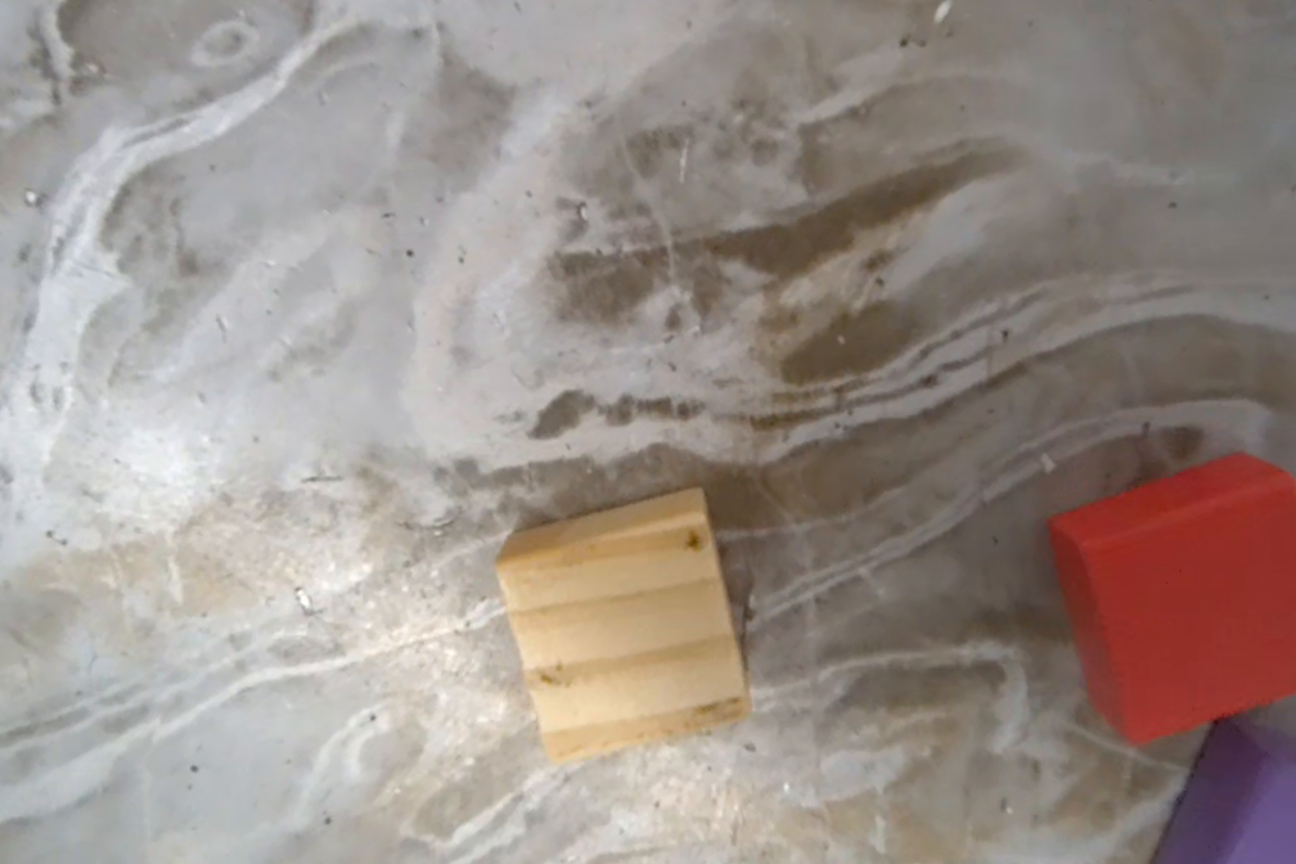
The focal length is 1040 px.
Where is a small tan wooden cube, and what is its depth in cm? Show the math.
Pixel: (610, 584)
Opposite edges: (595, 514), (651, 740)
Span in the image = √((651 - 595)² + (740 - 514)²) = 233 px
Real span ≈ 3.1 cm
Depth = focal length · real span / span in the image = 1040 · 3.1 / 233 = 13.8 cm
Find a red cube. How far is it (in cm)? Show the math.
Pixel: (1183, 564)
Opposite edges: (1161, 480), (1228, 714)
Span in the image = √((1228 - 1161)² + (714 - 480)²) = 243 px
Real span ≈ 3.2 cm
Depth = focal length · real span / span in the image = 1040 · 3.2 / 243 = 13.7 cm
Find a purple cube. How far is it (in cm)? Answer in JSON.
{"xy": [1295, 846], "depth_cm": 14.9}
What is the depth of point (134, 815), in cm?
16.3
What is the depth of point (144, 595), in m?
0.156
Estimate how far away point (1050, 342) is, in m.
0.151
